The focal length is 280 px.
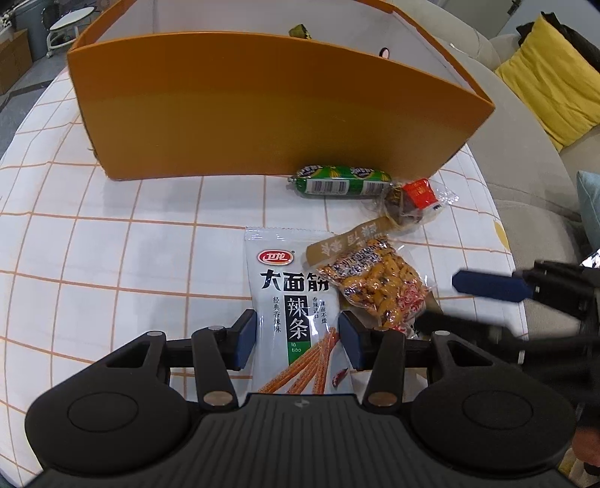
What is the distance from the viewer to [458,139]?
20.2 cm

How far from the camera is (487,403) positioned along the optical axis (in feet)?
0.162

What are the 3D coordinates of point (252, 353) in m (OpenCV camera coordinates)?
(-0.027, 0.057, 0.146)

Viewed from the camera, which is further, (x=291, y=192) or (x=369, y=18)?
(x=369, y=18)

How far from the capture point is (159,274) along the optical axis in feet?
0.537

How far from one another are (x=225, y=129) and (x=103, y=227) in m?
0.110

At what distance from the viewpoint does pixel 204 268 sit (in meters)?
0.174

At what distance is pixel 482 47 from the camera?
0.736 metres

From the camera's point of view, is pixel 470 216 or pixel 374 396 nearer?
pixel 374 396

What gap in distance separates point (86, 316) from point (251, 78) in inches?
6.90

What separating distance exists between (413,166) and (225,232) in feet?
0.571

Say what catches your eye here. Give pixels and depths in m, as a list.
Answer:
- big orange box (263,101): 0.146 m
- checked table (94,255): 0.153 m
- white spicy-stick bag (291,300): 0.158 m
- green sausage (341,182): 0.206 m

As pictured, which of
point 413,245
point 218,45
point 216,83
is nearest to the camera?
point 218,45

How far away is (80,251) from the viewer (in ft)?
0.494

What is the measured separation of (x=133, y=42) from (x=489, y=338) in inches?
8.56

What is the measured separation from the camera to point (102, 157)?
151mm

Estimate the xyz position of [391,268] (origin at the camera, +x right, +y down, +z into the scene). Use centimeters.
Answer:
(6.0, 1.2, 18.0)

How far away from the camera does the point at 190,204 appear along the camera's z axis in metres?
0.188
